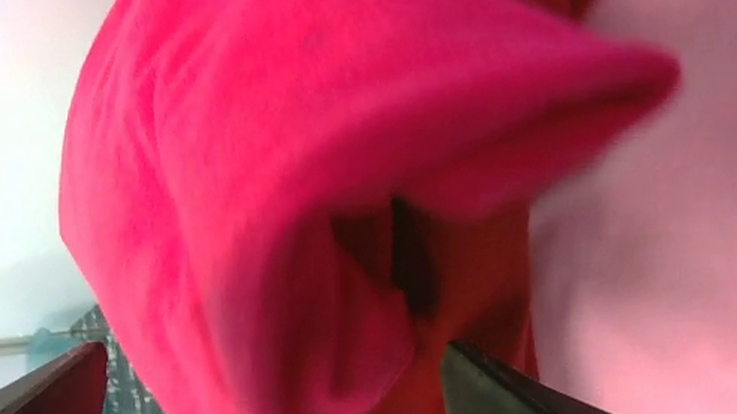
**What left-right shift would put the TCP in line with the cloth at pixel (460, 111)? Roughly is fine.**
right: 3 centimetres

